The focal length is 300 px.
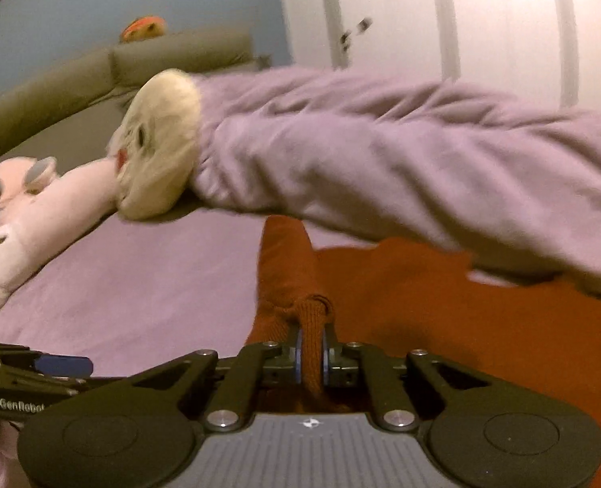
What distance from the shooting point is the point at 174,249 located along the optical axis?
40.7 centimetres

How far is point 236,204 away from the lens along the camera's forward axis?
46.8cm

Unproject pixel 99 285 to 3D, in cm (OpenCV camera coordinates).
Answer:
(-29.2, 5.6, 36.0)

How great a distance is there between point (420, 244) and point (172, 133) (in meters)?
0.39

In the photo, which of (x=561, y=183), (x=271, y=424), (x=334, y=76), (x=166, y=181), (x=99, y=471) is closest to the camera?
(x=99, y=471)

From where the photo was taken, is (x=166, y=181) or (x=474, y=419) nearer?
(x=474, y=419)

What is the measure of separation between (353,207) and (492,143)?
185 mm

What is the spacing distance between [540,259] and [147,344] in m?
0.39

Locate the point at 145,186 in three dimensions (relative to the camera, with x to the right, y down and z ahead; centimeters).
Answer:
(-26.7, -10.2, 46.1)

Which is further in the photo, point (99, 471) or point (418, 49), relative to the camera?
point (418, 49)

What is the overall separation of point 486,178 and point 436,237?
0.08 meters

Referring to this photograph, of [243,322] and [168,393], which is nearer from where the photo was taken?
[168,393]

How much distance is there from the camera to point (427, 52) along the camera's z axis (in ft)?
4.99

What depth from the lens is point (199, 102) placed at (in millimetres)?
431

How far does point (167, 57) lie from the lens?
1104 mm

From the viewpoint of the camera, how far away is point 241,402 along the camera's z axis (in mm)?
61

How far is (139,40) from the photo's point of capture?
3.318 feet

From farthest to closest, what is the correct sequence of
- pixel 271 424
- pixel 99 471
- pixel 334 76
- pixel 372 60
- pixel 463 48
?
pixel 372 60, pixel 463 48, pixel 334 76, pixel 271 424, pixel 99 471

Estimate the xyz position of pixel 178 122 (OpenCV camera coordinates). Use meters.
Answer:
(-0.192, -0.192, 0.415)

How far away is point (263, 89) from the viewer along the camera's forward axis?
0.68 meters

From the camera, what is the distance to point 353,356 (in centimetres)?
9.6

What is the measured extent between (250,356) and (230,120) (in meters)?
0.52

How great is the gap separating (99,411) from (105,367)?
0.835 ft
